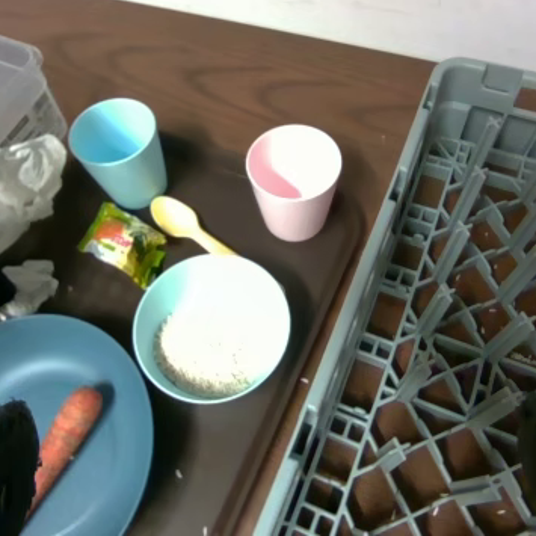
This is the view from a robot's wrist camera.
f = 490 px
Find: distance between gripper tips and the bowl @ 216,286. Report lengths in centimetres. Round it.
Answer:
32 cm
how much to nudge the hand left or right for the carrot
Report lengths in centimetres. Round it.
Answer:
Left 14 cm
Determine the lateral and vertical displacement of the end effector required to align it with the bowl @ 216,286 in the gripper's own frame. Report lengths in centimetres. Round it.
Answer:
Left 4 cm and down 12 cm
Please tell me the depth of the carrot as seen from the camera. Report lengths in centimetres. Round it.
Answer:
37 cm
